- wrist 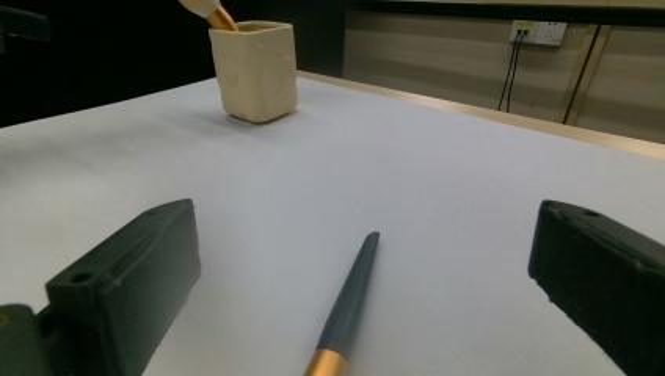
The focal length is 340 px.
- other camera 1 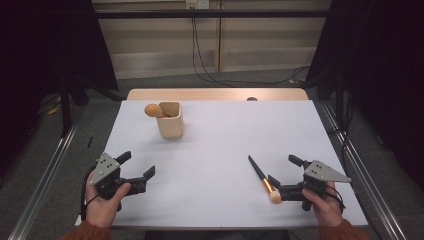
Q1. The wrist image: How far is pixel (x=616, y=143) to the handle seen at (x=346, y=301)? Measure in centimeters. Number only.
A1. 40.7

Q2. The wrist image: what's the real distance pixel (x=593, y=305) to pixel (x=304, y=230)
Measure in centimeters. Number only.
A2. 19.6

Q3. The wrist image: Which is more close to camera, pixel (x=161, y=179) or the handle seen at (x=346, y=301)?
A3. handle seen at (x=346, y=301)

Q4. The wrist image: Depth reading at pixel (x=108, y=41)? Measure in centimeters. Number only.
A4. 74.5

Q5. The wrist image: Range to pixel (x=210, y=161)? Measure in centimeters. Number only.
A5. 34.8

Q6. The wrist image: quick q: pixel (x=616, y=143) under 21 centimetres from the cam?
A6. no

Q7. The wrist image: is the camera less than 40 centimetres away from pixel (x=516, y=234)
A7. yes

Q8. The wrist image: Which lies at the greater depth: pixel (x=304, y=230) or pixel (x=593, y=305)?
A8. pixel (x=304, y=230)

